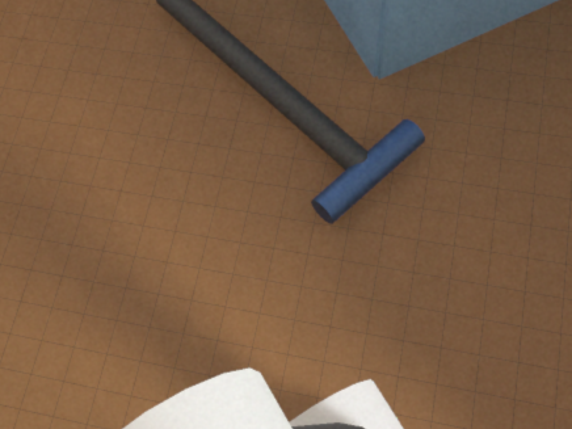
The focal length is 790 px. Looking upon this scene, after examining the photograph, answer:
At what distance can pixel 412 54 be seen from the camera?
728 millimetres

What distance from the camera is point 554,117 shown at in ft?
2.352

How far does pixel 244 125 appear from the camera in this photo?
726mm

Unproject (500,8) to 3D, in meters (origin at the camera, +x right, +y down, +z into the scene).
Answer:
(0.190, -0.184, 0.730)

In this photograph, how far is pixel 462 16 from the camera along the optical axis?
2.333 ft

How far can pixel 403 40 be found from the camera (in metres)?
0.699

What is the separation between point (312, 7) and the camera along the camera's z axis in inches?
30.56

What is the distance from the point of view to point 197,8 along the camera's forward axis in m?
0.752

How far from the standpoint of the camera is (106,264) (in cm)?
67.6

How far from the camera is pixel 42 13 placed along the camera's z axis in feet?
2.587
